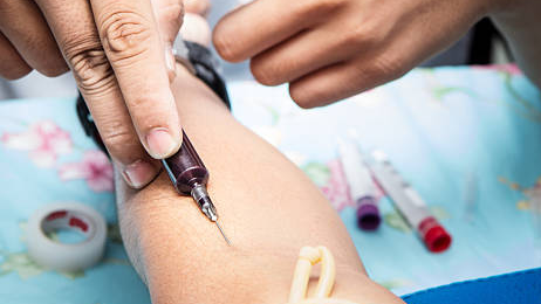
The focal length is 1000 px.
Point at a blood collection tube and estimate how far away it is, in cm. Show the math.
Location: (409, 204)
Opposite edges: (372, 152), (445, 249)
Size in the image = √((445 - 372)² + (249 - 152)²) = 121 px
Real size ≈ 6.8 cm
Depth = focal length × real size / size in the image = 1000 × 6.8 / 121 = 56.2 cm
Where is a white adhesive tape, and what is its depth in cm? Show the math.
Location: (66, 222)
Opposite edges: (27, 236), (105, 236)
Size in the image = 105 - 27 = 78 px
Real size ≈ 4.0 cm
Depth = focal length × real size / size in the image = 1000 × 4.0 / 78 = 51.3 cm
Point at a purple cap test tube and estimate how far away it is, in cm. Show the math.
Location: (360, 186)
Opposite edges: (346, 142), (372, 229)
Size in the image = √((372 - 346)² + (229 - 142)²) = 91 px
Real size ≈ 5.2 cm
Depth = focal length × real size / size in the image = 1000 × 5.2 / 91 = 57.1 cm
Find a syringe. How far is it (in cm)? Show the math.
Location: (192, 179)
Opposite edges: (183, 132), (228, 244)
Size in the image = √((228 - 183)² + (244 - 132)²) = 121 px
Real size ≈ 5.3 cm
Depth = focal length × real size / size in the image = 1000 × 5.3 / 121 = 43.8 cm
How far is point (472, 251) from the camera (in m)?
0.543
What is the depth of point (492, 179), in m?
0.595
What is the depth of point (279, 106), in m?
0.648
